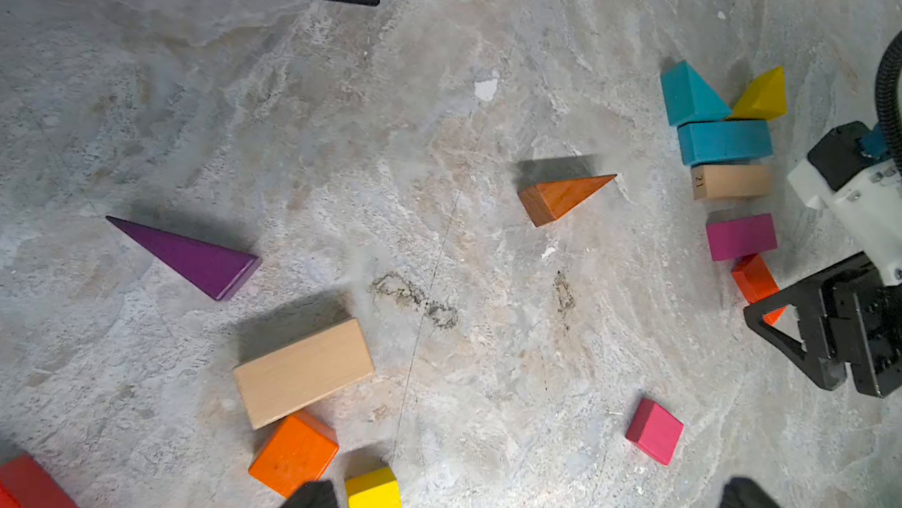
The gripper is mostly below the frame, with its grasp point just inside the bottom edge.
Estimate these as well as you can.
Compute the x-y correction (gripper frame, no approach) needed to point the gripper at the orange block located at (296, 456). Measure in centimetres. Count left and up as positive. 10.7, -10.5
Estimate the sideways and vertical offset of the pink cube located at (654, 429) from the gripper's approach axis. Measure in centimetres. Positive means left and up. -8.9, -17.5
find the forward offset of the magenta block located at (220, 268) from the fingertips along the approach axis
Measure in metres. 0.131
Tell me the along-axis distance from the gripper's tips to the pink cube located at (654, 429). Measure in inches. 6.8
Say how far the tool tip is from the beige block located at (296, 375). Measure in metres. 0.176
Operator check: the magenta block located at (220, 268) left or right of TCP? left
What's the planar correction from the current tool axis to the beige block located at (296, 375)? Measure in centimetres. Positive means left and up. 10.9, -7.6
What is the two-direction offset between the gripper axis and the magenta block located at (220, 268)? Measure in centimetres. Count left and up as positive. 14.2, -3.0
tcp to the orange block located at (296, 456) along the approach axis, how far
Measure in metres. 0.096
